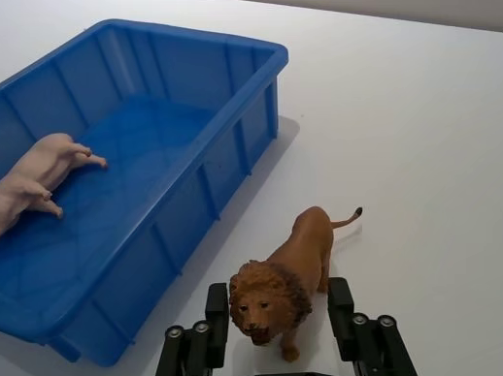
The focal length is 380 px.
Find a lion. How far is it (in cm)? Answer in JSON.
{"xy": [286, 271], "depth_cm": 16.5}
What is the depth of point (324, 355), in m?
0.201
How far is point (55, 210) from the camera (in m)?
0.265
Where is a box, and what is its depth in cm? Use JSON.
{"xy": [184, 37], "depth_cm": 30.2}
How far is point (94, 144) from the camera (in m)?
0.320
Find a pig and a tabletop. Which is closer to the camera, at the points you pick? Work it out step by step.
Pig: at (25, 181), depth ~ 25.4 cm
Tabletop: at (443, 157), depth ~ 29.2 cm
Comparison: 25.4 < 29.2
Closer: pig
